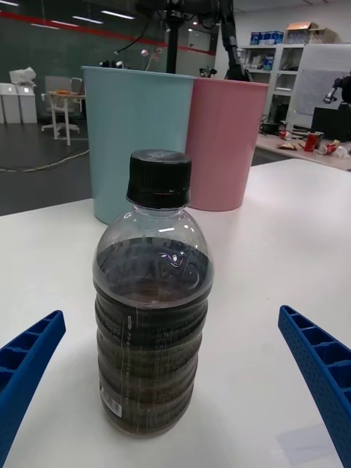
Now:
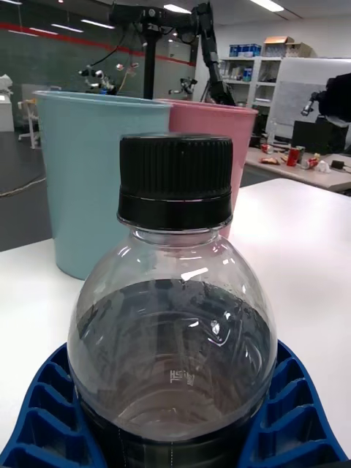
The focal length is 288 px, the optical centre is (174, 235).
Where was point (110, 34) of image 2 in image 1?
[130, 25]
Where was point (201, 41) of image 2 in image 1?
[221, 26]
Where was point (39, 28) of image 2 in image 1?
[61, 20]
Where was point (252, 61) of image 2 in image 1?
[274, 49]
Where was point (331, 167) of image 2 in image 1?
[349, 152]
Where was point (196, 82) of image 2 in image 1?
[215, 72]
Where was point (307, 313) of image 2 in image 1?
[309, 258]
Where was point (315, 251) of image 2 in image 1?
[322, 216]
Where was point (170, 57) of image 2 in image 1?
[189, 47]
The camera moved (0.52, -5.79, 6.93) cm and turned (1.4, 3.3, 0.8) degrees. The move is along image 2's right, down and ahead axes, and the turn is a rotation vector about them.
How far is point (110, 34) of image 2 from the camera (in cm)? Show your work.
Same point in image 1: (130, 25)
Lens distortion: small
Corrected for the turn = (130, 25) rotated by (-1.4, -3.3, -0.8) degrees = (111, 34)
Parallax in x = 111 - 110 = 1 px, too small to triangulate
Depth by eye: about 641.4 cm
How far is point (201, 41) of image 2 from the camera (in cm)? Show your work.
Same point in image 1: (221, 26)
Lens distortion: small
Corrected for the turn = (221, 26) rotated by (-1.4, -3.3, -0.8) degrees = (201, 38)
Parallax in y = 38 - 41 = -3 px, too small to triangulate
Depth by eye: about 83.0 cm
